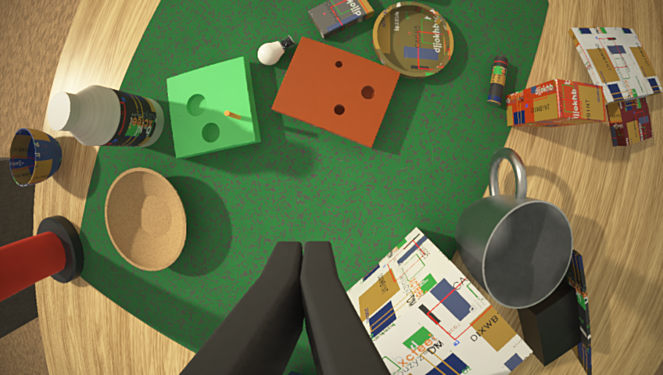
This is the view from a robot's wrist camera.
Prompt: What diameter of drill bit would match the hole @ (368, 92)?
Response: Approx. 12 millimetres

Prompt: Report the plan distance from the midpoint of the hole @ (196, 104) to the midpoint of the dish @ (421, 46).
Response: Approx. 212 millimetres

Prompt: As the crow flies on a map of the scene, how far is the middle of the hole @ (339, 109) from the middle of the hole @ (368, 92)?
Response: Approx. 29 millimetres

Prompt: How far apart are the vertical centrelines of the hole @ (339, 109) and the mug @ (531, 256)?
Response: Approx. 188 millimetres

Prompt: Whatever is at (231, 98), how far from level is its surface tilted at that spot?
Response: Approx. 0 deg

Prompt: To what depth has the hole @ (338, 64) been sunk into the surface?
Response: Approx. 6 millimetres

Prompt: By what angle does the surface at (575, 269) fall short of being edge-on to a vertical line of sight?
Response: Approx. 12 deg

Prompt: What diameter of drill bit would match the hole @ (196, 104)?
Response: Approx. 22 millimetres

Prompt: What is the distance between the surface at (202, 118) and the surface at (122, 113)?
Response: Approx. 76 millimetres

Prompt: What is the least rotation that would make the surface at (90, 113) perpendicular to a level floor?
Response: Approx. 28 deg

